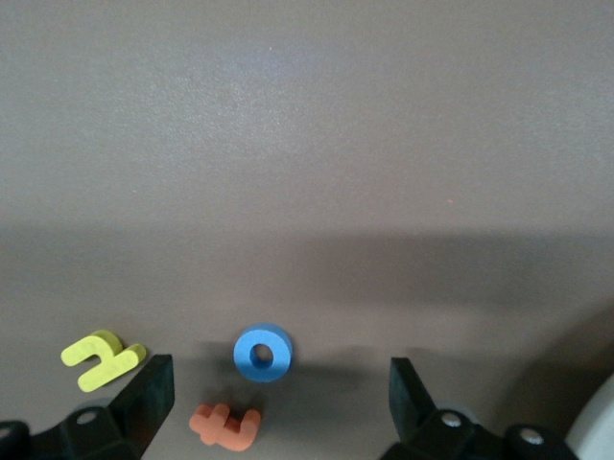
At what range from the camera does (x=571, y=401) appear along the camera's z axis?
156 millimetres

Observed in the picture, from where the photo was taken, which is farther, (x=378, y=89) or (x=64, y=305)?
(x=64, y=305)

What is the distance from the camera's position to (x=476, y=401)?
0.16 meters

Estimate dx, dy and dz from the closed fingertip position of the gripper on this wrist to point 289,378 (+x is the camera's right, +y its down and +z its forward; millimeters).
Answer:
(2, 7, 5)

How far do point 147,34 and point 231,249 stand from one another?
9.9 cm

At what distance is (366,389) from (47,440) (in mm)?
118

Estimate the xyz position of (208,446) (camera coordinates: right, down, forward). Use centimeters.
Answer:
(-4.8, 10.3, 17.7)

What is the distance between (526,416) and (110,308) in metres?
0.19

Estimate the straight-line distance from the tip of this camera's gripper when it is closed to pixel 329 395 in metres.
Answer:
0.03

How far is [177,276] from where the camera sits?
0.553ft

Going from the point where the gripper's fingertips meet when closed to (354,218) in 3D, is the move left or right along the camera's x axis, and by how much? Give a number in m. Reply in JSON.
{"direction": "right", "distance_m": 0.030}

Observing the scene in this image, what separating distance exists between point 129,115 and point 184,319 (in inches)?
3.73

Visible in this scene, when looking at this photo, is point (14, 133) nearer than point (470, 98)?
No

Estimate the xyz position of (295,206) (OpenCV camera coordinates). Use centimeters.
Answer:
(-0.6, -1.1, 16.0)

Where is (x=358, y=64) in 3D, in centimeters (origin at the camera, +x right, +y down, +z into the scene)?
(2.0, -6.8, 15.1)

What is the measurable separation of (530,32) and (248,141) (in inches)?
4.69

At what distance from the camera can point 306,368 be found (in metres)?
0.17

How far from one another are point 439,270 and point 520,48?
9.3cm

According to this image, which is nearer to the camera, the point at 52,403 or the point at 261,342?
the point at 261,342

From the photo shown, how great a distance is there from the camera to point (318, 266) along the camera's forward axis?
162mm

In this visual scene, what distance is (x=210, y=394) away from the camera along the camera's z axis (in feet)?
0.57

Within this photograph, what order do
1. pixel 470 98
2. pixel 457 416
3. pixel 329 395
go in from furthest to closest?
pixel 329 395, pixel 470 98, pixel 457 416

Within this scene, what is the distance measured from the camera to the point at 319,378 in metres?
0.17

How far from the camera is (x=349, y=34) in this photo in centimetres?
15.0

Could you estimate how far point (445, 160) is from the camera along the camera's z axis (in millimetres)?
151

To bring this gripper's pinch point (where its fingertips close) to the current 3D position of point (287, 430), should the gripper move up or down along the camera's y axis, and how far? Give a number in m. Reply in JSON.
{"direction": "down", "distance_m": 0.033}

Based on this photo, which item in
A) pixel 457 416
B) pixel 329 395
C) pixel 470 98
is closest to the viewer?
pixel 457 416
